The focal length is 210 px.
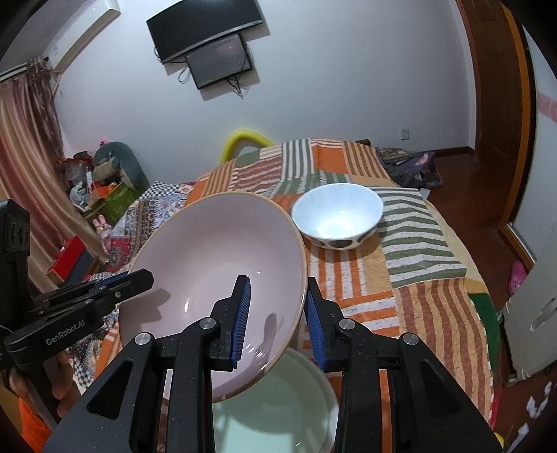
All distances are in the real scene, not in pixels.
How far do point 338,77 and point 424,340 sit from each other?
1.538m

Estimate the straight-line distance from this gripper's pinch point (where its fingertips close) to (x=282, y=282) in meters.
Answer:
0.009

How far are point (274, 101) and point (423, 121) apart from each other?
1.222 metres

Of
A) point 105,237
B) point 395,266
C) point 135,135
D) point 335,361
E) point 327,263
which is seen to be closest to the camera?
point 335,361

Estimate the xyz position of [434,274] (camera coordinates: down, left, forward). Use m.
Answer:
(0.056, -0.211, 0.219)

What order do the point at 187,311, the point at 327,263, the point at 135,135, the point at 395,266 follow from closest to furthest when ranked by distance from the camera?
the point at 187,311
the point at 395,266
the point at 327,263
the point at 135,135

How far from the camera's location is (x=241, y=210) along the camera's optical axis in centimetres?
17.4

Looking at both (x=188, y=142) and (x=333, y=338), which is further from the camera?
(x=188, y=142)

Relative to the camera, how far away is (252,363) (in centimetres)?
10.1

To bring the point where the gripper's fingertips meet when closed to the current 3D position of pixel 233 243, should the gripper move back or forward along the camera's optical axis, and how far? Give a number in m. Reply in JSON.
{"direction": "forward", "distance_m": 0.053}

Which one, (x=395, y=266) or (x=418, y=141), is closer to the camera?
(x=395, y=266)

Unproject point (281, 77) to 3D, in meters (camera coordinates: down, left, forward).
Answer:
(-1.020, -0.058, 1.159)

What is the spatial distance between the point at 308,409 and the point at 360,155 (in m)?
0.699

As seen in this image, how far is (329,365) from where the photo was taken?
2.53 inches

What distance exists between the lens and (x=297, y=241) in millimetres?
126

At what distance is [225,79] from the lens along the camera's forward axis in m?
1.122

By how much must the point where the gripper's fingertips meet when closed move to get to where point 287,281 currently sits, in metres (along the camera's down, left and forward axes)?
(-0.006, -0.008, 0.000)

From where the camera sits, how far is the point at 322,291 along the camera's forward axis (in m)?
0.279

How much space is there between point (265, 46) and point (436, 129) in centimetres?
151.4

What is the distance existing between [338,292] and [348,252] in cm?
6.8

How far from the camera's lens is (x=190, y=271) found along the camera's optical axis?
189 millimetres

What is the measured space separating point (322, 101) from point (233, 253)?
1.466m

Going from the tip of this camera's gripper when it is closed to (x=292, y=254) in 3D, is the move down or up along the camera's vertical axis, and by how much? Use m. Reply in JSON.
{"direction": "up", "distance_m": 0.022}

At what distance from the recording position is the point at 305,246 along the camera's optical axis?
350 mm

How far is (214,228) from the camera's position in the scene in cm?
18.8

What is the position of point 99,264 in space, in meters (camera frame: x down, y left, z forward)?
(0.188, 0.987, 0.924)
